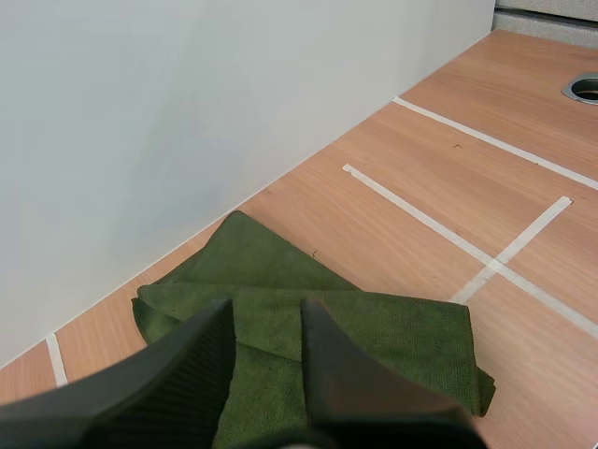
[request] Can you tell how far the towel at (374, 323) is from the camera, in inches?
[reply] 13.6 inches
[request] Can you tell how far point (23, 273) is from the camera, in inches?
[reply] 15.6 inches
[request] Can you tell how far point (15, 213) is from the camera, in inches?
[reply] 14.1 inches
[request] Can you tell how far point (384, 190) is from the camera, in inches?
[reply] 19.1 inches
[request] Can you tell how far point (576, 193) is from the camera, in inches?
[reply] 16.3 inches
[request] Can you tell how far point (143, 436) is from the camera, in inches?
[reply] 2.5 inches
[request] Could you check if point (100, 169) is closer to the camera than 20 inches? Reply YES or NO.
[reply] YES
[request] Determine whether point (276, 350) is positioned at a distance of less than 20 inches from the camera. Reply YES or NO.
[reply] YES
